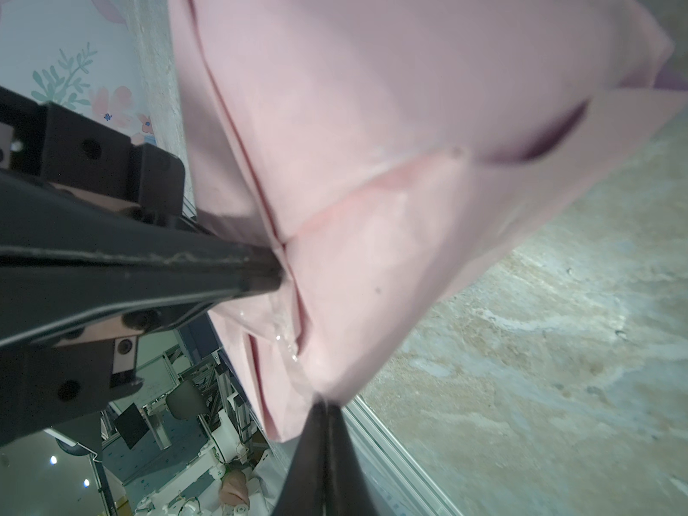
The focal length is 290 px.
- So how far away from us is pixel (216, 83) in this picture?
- Around 6.0 centimeters.
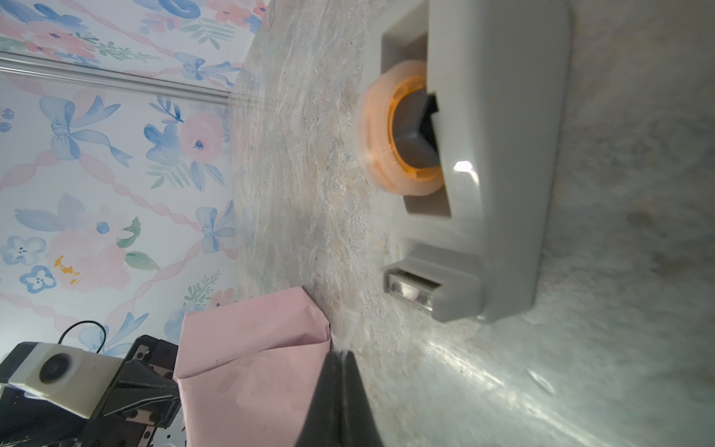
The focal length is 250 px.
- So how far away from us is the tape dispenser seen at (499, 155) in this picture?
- Around 7.7 centimeters.
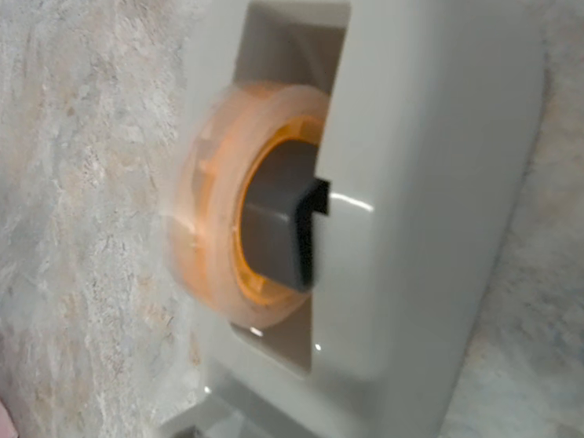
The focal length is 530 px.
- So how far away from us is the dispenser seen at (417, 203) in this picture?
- Around 9.0 centimeters.
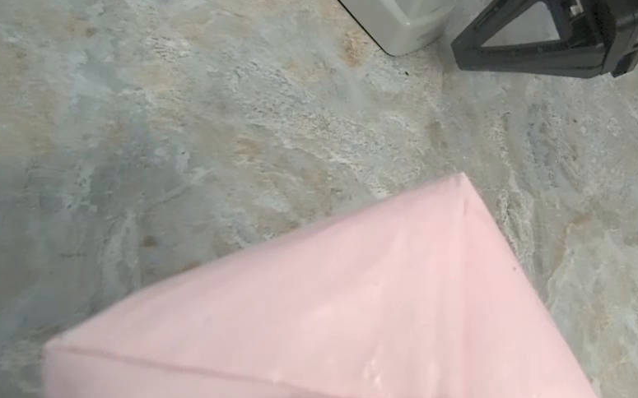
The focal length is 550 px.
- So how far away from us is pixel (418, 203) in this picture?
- Around 11.4 centimeters.
